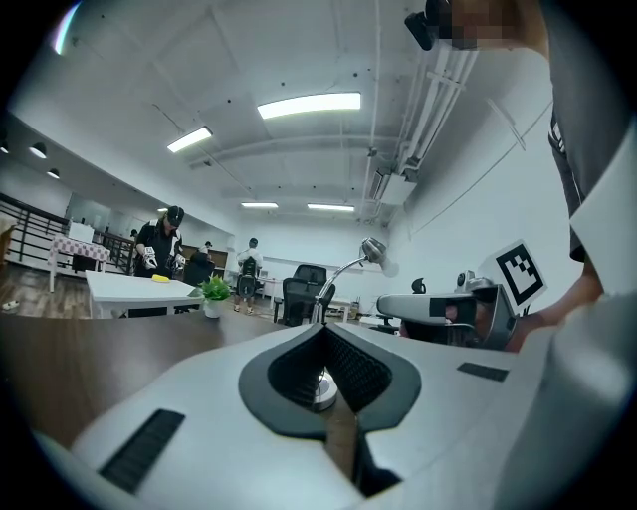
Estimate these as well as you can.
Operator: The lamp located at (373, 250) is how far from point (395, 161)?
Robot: About 2.65 metres.
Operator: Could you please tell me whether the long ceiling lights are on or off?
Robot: The long ceiling lights are on.
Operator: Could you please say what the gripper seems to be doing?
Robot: It seems to be gripping or closing in on a small, shiny, round object between its jaws.
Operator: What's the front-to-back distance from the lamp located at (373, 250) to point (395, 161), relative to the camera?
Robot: Point (395, 161) is farther by 1.81 metres.
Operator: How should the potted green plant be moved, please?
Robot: Hold it by the pot, keeping it upright.
